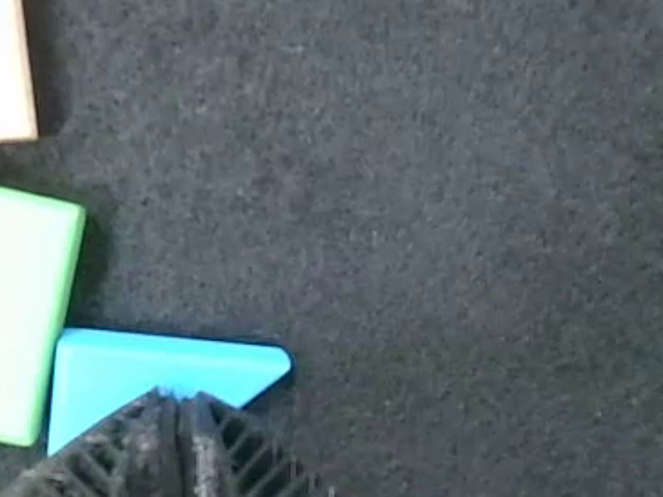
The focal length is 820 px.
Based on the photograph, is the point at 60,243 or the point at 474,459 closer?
the point at 60,243

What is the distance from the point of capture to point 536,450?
13.8 cm

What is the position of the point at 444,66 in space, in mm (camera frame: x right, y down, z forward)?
(17, -28, 133)

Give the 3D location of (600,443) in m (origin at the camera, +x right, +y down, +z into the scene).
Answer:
(0.045, 0.033, 0.139)

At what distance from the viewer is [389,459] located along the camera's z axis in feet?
0.441

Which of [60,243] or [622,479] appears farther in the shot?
[622,479]

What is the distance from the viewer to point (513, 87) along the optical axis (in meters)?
0.135

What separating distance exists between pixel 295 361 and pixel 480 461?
36mm

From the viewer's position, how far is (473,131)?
0.441 feet

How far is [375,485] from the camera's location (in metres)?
0.134

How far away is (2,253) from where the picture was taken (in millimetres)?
115

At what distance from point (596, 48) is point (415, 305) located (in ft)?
0.162

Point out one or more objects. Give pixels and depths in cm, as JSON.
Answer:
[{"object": "light blue triangle", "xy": [197, 365], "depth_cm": 12.3}]

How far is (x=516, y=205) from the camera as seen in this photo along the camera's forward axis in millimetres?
136

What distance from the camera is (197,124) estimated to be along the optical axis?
12.8cm

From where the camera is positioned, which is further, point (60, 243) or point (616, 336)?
point (616, 336)

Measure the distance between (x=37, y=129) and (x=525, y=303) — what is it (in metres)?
0.082

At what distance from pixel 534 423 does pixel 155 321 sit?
0.213ft
